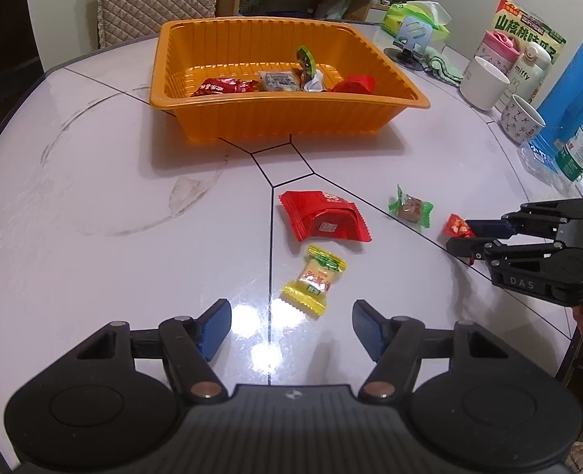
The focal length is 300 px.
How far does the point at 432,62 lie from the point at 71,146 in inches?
23.39

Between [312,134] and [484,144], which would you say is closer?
[312,134]

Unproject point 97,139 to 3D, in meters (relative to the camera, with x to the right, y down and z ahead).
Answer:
(-0.206, -0.103, 0.252)

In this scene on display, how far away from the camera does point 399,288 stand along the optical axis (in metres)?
0.23

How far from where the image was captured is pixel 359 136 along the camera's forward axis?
0.32 m

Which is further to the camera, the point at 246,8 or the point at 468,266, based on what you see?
the point at 246,8

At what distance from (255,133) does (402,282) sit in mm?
195

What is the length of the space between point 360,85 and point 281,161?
0.13m

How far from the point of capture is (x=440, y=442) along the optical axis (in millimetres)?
40

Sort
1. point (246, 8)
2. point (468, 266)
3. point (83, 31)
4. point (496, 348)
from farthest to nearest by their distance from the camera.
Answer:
point (246, 8)
point (83, 31)
point (468, 266)
point (496, 348)

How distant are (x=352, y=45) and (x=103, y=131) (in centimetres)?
34.5

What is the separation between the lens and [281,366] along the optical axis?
0.611ft

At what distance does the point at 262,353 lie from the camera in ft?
0.62

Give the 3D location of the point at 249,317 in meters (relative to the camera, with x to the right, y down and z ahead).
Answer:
(-0.029, 0.056, 0.199)

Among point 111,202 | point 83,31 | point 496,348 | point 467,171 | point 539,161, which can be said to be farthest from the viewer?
point 83,31

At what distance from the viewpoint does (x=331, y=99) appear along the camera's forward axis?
0.23 metres

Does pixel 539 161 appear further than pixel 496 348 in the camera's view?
Yes

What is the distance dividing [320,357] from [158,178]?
199mm

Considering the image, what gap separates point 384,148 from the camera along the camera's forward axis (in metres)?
0.32

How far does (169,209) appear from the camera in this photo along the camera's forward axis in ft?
0.75

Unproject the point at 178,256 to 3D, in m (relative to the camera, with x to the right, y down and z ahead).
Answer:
(-0.085, 0.014, 0.211)

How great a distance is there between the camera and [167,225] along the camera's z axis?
221 millimetres

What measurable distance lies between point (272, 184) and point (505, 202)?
315mm
